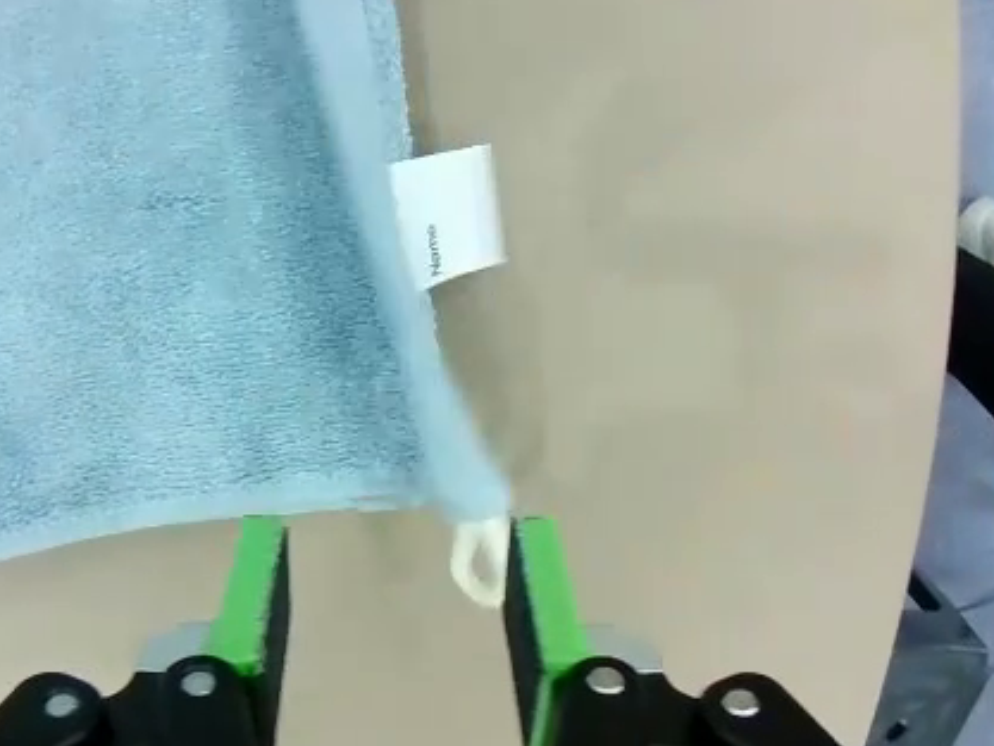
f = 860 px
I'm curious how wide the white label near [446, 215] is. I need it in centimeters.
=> 2.6 centimeters, roughly.
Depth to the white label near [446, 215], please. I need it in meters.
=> Its depth is about 0.215 meters.
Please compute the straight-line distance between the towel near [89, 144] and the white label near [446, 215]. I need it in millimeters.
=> My estimate is 92 millimeters.
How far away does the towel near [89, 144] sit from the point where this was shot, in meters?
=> Somewhere near 0.203 meters.
